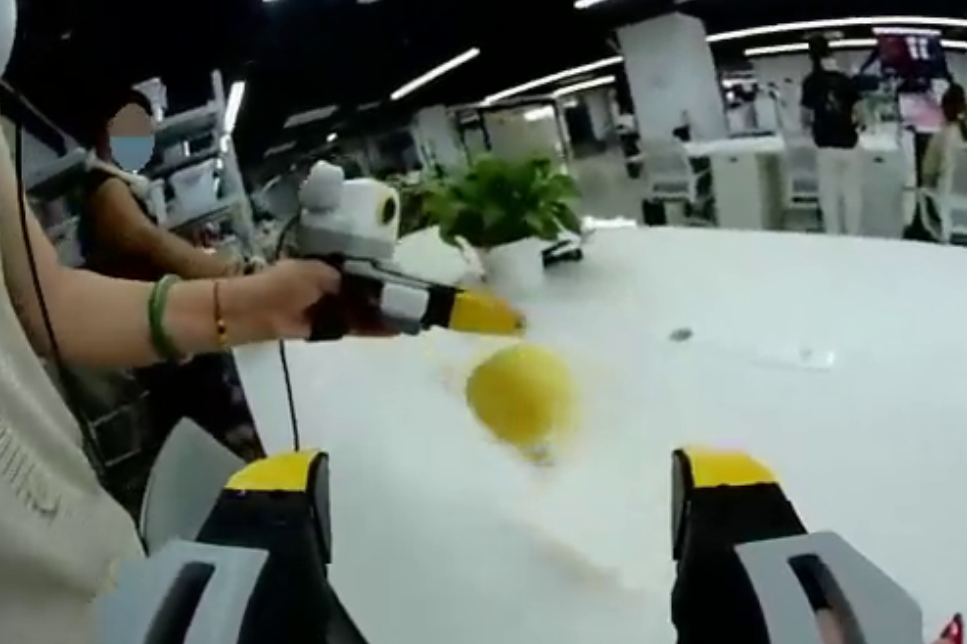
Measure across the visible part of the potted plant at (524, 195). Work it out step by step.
Real size ≈ 25.6 cm
Endpoints: (475, 247), (552, 166)
Size in pixels = √((552 - 475)² + (247 - 166)²) = 112 px
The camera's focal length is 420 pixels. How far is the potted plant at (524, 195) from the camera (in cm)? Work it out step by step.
Depth = focal length × real size / size in pixels = 420 × 25.6 / 112 = 96.0 cm
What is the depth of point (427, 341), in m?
0.84
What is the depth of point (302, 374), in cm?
81.8
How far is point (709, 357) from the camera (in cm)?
54.5
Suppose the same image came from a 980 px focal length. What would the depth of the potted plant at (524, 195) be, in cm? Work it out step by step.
Depth = focal length × real size / size in pixels = 980 × 25.6 / 112 = 224.0 cm
